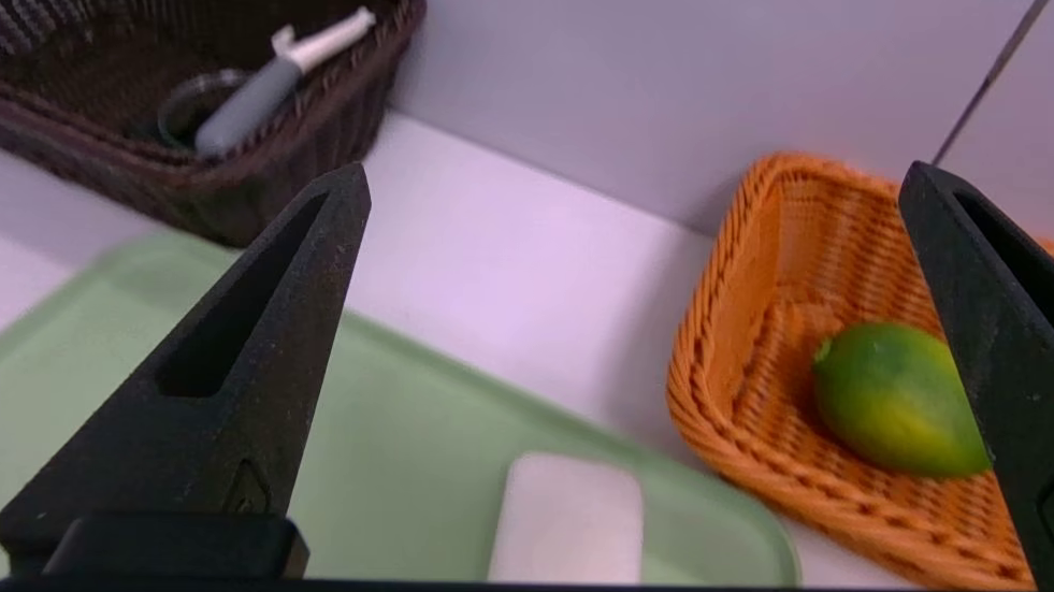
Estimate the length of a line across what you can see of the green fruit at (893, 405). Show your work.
Physical span ~ 7.1 cm
Opposite edges: (862, 322), (920, 477)
Span in the image = sqrt((920 - 862)**2 + (477 - 322)**2) = 165 px
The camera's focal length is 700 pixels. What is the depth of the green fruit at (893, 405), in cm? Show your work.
Distance = focal length * physical span / span in the image = 700 * 7.1 / 165 = 30.1 cm
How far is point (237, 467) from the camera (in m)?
0.072
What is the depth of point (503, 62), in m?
0.436
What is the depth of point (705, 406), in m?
0.264
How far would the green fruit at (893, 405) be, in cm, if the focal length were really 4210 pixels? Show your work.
Distance = focal length * physical span / span in the image = 4210 * 7.1 / 165 = 181.2 cm
